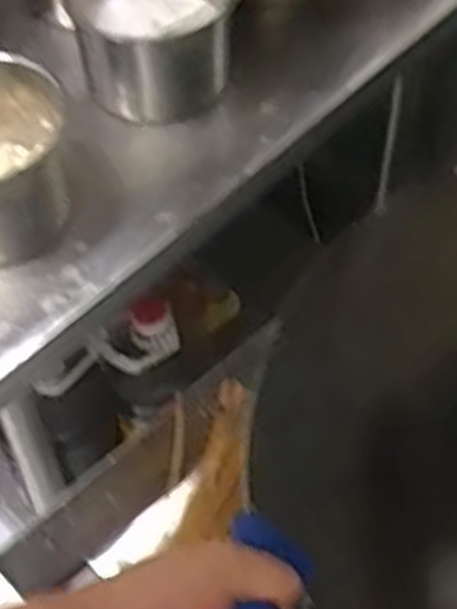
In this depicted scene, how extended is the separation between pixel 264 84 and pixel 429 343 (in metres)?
0.57

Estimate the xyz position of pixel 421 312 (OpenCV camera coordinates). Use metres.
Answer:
(0.133, 0.006, 0.701)

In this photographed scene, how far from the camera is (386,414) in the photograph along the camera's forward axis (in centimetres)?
71.5

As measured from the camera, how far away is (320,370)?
0.69 meters

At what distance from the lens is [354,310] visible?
26.97 inches

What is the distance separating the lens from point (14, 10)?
114.4 centimetres

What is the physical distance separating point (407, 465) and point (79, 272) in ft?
1.25

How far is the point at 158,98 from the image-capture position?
1.05 metres

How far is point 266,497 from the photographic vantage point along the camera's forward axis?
0.70 metres

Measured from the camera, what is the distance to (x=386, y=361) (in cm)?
70.4

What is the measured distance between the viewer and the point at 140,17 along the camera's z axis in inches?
41.53

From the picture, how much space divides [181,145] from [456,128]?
545mm

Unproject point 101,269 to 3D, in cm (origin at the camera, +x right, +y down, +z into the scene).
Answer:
(-12.2, -3.3, 95.8)

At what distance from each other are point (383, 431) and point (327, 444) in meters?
0.04

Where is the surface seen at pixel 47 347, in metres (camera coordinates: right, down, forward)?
(-0.165, 0.039, 0.910)

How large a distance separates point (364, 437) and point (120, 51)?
485mm

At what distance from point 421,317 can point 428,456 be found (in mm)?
103

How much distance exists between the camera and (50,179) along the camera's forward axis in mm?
933
